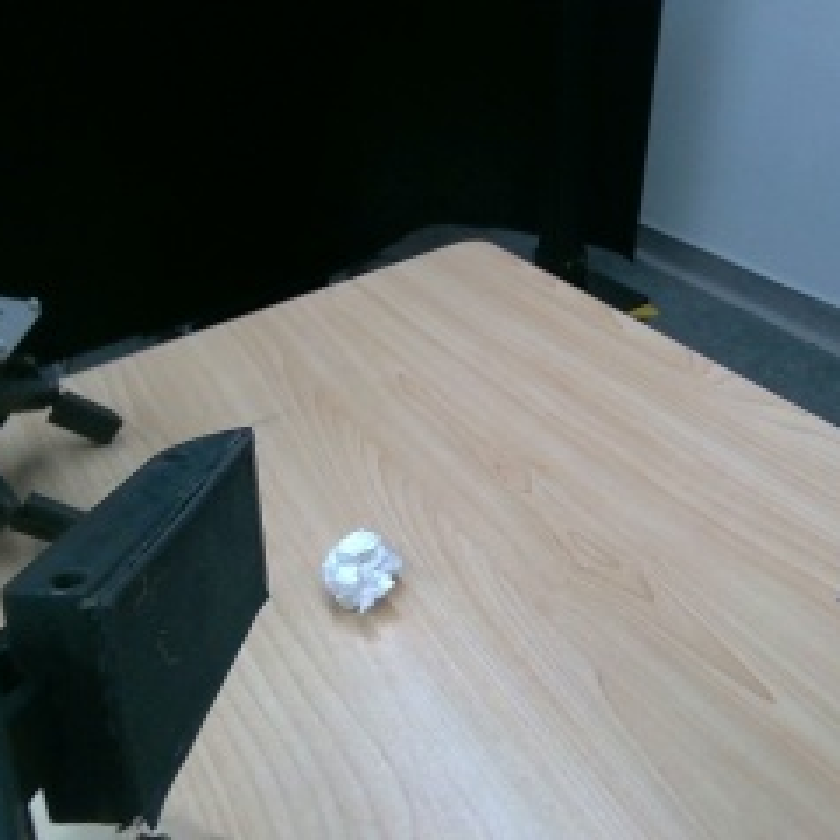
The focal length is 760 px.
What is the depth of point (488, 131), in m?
1.918
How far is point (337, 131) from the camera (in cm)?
170.3
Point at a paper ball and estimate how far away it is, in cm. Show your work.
Pixel: (358, 572)
Edges: (335, 547), (385, 597)
Apparent size = sqrt((385 - 335)^2 + (597 - 547)^2) = 71 px
Real size: about 3.4 cm
Distance = focal length * real size / apparent size = 760 * 3.4 / 71 = 36.4 cm
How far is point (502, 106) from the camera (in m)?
1.898
